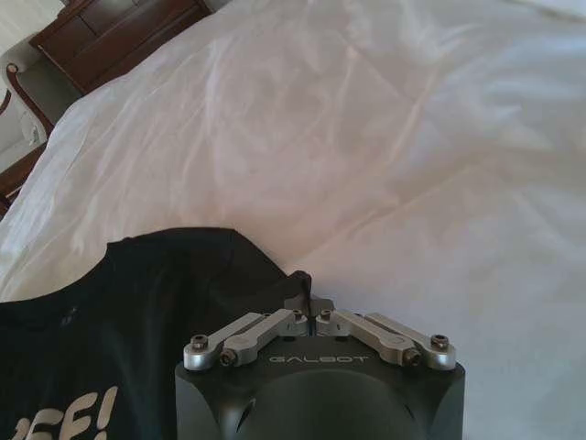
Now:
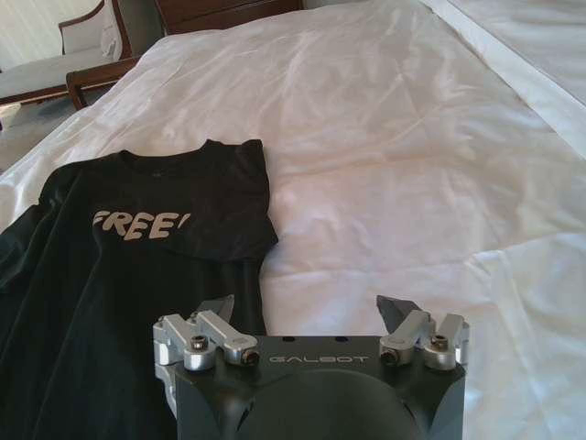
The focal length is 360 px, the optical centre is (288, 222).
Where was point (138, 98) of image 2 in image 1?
[42, 200]
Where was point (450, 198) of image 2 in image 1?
[562, 250]
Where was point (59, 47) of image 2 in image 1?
out of view
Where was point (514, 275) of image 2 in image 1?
out of view
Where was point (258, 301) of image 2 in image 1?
out of view
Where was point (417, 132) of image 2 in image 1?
[422, 128]
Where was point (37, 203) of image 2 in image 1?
out of view
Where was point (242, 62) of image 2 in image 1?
[151, 107]
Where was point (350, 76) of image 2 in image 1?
[285, 76]
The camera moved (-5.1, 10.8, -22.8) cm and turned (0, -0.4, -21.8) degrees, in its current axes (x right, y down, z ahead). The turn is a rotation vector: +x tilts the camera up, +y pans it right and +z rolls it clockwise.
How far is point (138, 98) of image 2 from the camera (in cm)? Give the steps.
In image 1: (42, 200)
Lens distortion: small
Without the rotation = (42, 200) rotated by (0, 0.4, 21.8) degrees = (71, 111)
Shift in x = 71 − 138 = -67 px
Pixels from centre = 71 − 288 = -217 px
Depth = (focal length × move right − pixels from centre × move ahead) / shift = (360 × (-5.1) − (-217) × (-22.8)) / (-67) = (-1836 − 4947.6) / (-67) = -6783.6 / (-67) = 101.2 cm
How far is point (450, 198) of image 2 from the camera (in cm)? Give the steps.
In image 1: (562, 250)
Lens distortion: small
Without the rotation = (562, 250) rotated by (0, 0.4, 21.8) degrees = (536, 351)
Shift in y = 351 − 198 = 153 px
Pixels from centre = 351 − 222 = 129 px
Depth = (focal length × move down − pixels from centre × move ahead) / shift = (360 × 10.8 − 129 × (-22.8)) / 153 = (3888 − (-2941.2)) / 153 = 6829.2 / 153 = 44.6 cm
